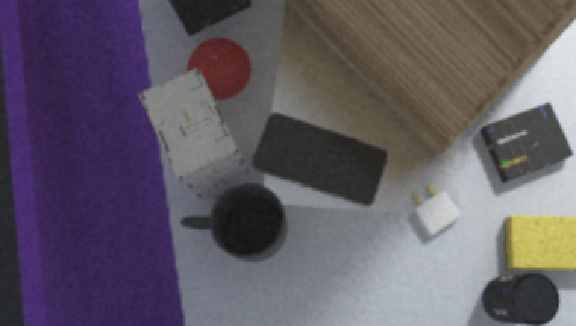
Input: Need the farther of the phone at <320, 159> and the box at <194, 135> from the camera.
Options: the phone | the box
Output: the phone
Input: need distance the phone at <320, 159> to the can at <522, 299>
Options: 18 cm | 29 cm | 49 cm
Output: 29 cm
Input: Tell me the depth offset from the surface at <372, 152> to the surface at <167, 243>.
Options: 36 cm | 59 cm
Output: 59 cm
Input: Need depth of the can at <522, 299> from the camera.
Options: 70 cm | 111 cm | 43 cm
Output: 70 cm
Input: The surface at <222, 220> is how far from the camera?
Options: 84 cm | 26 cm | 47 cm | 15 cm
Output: 84 cm
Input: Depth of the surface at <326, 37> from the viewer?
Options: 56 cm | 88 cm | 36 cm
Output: 88 cm
